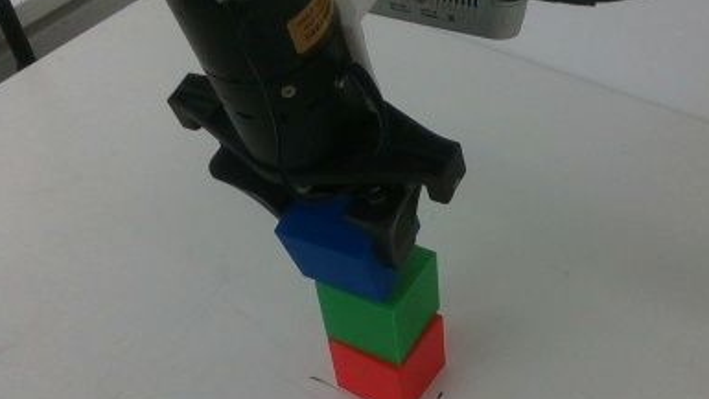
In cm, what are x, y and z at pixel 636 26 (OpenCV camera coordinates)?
(22.6, -13.9, 66.4)

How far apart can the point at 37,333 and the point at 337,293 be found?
0.25m

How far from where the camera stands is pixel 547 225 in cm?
61.1

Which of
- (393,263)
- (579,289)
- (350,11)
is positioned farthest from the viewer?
(579,289)

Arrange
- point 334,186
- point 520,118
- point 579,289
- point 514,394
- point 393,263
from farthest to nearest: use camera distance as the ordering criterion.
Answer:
point 520,118 > point 579,289 > point 514,394 > point 393,263 > point 334,186

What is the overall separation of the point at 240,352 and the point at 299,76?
0.941 ft

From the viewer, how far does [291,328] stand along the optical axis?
1.847 ft

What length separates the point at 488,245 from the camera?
1.973ft

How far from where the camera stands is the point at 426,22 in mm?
376

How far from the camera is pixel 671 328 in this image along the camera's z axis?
0.53 meters

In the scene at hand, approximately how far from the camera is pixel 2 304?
23.76 inches

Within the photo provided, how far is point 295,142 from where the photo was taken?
33.8 centimetres

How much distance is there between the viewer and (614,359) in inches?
20.47

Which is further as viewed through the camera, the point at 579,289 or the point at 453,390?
the point at 579,289

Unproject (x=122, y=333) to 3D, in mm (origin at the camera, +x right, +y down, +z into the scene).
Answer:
(-156, 91, 574)

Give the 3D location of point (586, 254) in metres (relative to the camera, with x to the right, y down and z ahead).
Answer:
(0.167, 0.039, 0.587)

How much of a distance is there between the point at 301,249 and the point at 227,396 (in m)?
0.17

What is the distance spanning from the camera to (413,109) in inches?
28.35

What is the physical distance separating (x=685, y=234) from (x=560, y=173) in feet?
0.35

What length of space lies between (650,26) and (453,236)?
23.5 cm

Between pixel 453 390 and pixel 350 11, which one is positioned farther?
pixel 453 390

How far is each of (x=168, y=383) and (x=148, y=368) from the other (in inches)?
0.77

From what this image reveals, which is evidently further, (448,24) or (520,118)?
(520,118)
